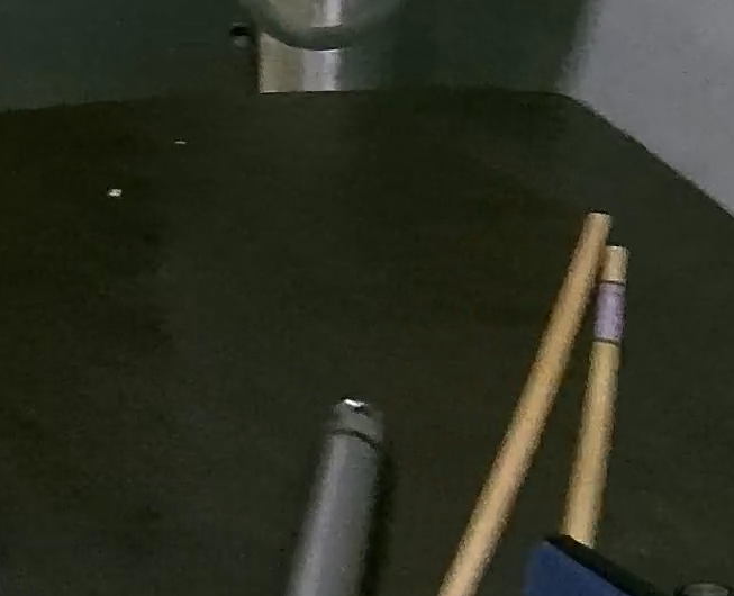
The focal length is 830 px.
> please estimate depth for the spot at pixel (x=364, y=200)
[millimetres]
358 mm
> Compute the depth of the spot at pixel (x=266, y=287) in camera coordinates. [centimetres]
29.3 cm
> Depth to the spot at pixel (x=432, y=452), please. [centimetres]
22.7 cm
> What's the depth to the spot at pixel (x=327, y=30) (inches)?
25.1 in
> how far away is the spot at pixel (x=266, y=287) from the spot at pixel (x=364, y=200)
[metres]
0.083 m
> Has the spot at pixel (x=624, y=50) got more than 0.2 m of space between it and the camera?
yep
